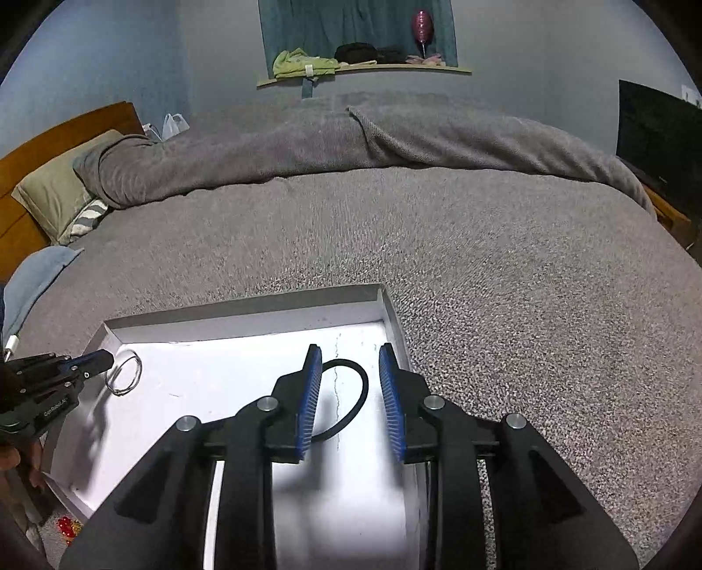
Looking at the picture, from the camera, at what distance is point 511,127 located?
419 millimetres

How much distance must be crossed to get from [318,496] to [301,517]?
1.6cm

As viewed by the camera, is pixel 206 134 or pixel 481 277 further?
pixel 206 134

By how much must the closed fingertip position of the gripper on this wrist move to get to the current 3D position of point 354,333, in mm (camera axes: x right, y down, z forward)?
(4, -5, 59)

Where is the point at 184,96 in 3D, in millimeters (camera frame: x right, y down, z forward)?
(-1343, -1580, 1491)

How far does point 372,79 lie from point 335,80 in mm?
270

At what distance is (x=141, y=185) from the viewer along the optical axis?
0.612 meters

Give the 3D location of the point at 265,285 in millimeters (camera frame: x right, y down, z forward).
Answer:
(-79, -3, 252)

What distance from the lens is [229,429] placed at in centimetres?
7.1

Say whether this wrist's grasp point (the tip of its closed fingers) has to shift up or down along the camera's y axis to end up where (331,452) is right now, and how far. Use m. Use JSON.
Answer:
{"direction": "down", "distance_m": 0.052}

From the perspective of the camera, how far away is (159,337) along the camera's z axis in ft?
0.674

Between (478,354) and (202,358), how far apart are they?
208 mm

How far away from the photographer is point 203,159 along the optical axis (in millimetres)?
558

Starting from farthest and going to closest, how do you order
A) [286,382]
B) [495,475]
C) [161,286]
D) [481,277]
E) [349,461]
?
[161,286], [481,277], [349,461], [286,382], [495,475]

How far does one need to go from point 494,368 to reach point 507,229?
0.645 ft

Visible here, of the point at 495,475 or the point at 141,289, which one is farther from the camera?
the point at 141,289

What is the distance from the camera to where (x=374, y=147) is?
1.540ft

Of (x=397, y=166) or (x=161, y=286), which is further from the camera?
(x=397, y=166)

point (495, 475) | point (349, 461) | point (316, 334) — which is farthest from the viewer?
point (316, 334)

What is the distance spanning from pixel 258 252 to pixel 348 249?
109mm

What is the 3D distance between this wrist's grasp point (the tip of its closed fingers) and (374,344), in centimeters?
5.2

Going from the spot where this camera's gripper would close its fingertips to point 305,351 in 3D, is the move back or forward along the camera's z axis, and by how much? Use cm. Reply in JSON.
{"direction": "forward", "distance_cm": 5.3}

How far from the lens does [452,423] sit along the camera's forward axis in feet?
0.221

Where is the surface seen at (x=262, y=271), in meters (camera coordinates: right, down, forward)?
(-0.089, -0.018, 0.273)

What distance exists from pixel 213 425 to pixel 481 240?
284 mm

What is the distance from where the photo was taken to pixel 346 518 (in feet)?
0.318

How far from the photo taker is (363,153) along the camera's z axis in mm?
483
